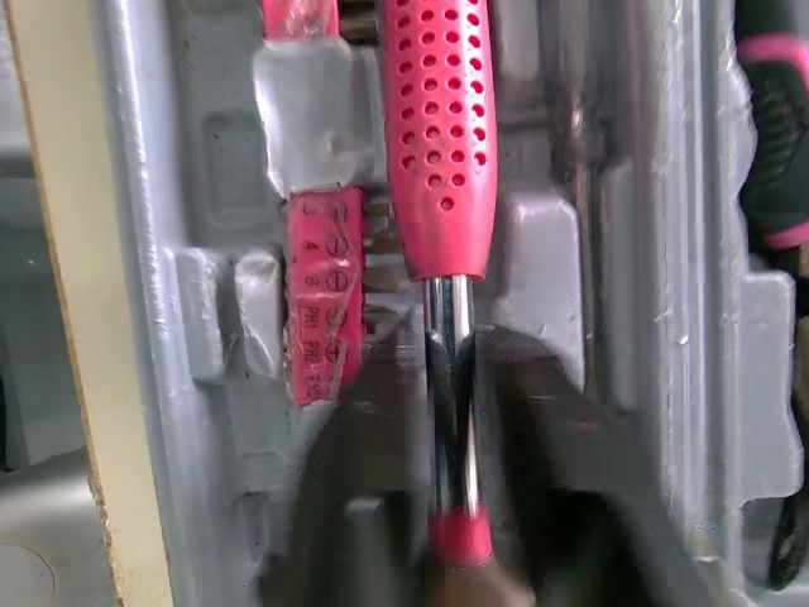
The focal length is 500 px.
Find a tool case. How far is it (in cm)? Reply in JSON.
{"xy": [695, 321], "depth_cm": 10.5}
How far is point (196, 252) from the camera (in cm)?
11.3
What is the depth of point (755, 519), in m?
0.12
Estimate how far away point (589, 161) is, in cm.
11.0
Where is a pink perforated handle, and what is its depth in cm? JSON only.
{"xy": [439, 100], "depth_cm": 9.5}
